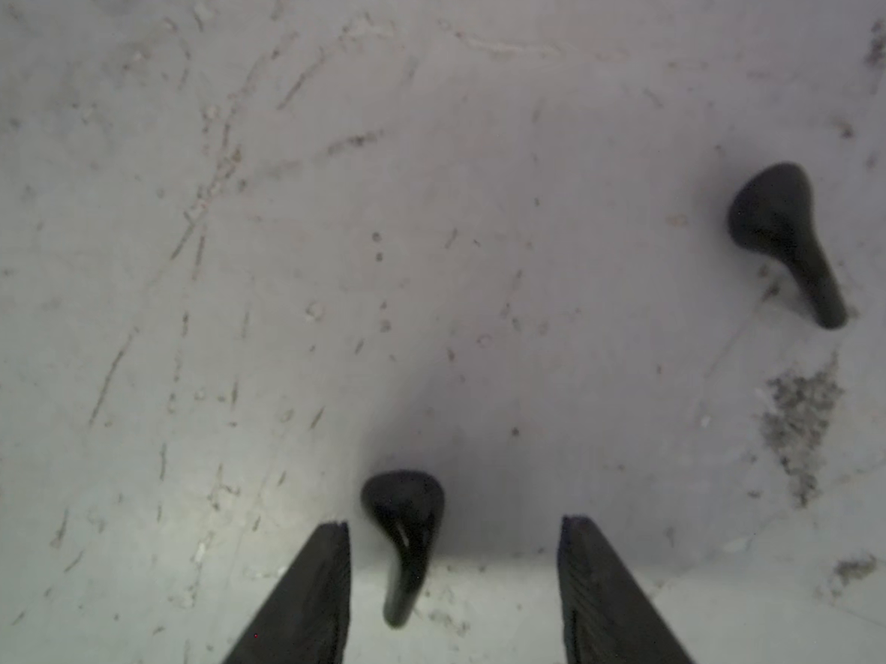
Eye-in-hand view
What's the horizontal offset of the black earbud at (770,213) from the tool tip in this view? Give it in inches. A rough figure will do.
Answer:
Right 2 in
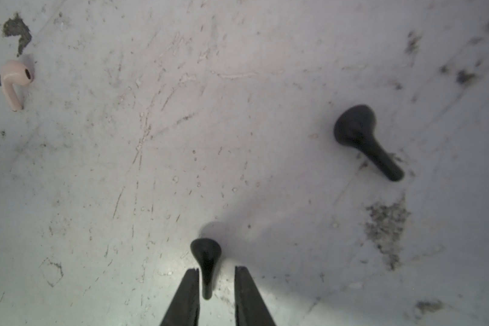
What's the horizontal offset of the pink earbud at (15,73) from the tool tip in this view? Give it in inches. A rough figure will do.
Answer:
Left 5 in
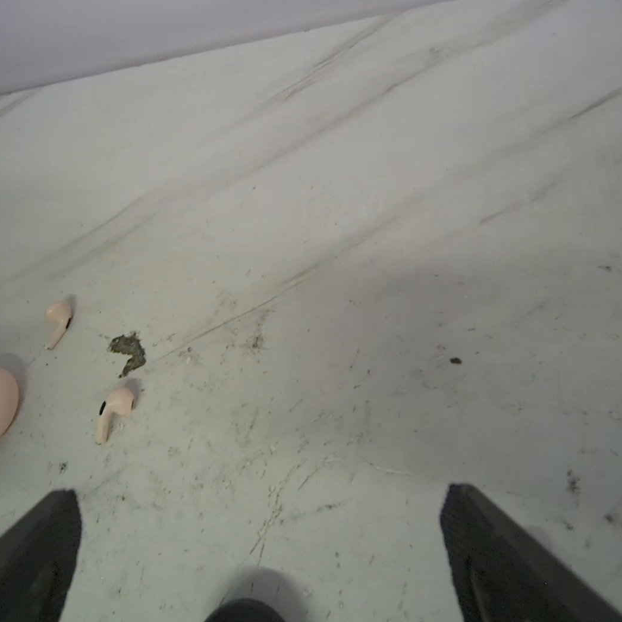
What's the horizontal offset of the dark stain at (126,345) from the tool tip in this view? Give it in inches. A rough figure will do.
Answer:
Left 3 in
